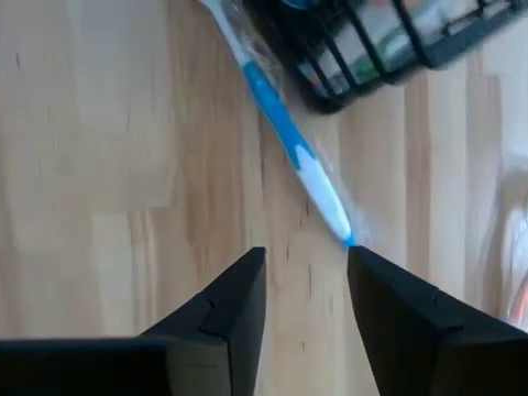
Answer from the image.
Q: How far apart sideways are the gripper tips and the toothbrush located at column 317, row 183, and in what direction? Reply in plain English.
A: Taken left-right from the claw, the toothbrush located at column 317, row 183 is located 1.0 cm to the right.
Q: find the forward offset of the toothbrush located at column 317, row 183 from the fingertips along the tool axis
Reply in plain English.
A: The toothbrush located at column 317, row 183 lies ahead of the gripper tips, along the gripper axis, by 8.5 cm.
